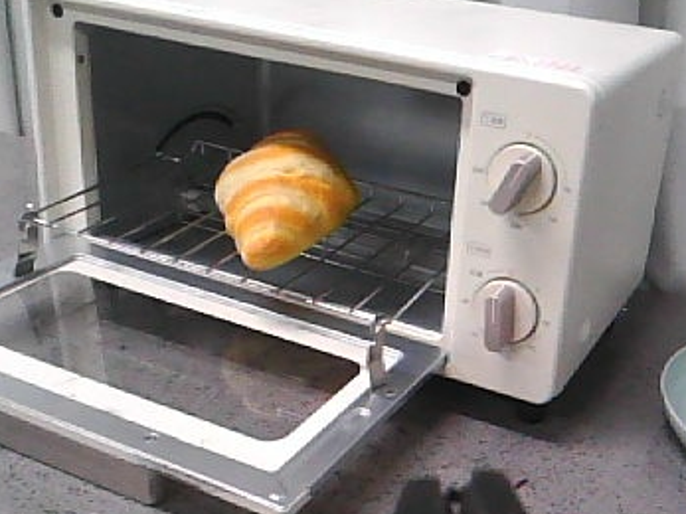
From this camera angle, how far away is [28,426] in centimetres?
50.7

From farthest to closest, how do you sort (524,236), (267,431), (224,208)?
1. (224,208)
2. (267,431)
3. (524,236)

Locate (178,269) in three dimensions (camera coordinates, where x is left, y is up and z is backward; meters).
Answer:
(0.103, -0.008, -0.631)

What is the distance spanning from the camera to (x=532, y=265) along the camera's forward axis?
502 millimetres

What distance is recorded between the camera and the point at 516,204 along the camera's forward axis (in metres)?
0.490

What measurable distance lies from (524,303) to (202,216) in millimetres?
297

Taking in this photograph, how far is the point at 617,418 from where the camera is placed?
22.51 inches

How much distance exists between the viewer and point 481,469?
51.9 centimetres

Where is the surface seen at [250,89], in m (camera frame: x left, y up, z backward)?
(0.071, 0.129, -0.773)

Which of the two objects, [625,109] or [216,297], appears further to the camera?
[216,297]

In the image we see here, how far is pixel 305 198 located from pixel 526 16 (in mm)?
189

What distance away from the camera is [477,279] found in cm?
52.2

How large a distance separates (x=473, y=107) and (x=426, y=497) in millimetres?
403

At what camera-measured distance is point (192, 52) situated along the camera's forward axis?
706mm

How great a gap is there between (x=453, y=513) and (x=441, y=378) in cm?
51.0

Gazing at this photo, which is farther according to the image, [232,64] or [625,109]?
[232,64]

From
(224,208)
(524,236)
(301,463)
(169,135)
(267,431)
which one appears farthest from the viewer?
(169,135)

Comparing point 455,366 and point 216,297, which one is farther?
point 216,297

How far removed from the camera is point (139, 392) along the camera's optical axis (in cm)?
57.2

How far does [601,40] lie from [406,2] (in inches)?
5.24

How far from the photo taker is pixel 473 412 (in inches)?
22.46

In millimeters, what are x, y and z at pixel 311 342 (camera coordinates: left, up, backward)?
(18, -49, -559)

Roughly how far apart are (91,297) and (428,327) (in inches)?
9.36
